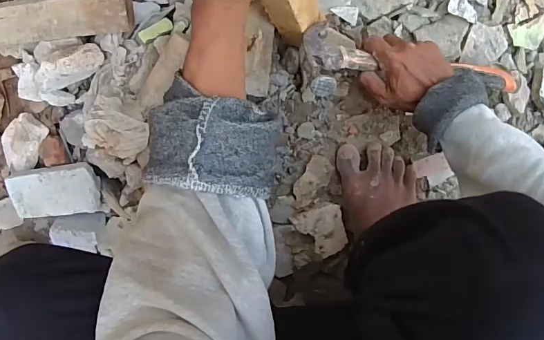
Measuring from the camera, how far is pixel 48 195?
1.981 feet

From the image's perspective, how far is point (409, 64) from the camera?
1.497ft

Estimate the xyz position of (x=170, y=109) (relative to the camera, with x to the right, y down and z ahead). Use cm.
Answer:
(-7.0, -4.0, 28.4)

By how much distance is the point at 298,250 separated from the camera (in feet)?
2.013

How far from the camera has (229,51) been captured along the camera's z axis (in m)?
0.291

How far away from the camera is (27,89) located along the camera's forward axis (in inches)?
22.11

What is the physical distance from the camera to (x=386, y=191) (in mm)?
562

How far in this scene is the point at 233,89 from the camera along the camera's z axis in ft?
0.969

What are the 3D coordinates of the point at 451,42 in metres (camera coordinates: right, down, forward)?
(0.261, -0.177, 0.557)

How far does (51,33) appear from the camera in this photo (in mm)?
514

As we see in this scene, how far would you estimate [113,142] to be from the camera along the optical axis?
578 mm

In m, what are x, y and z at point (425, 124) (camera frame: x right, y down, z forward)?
(0.176, -0.049, 0.466)

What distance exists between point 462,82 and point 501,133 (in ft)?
0.246
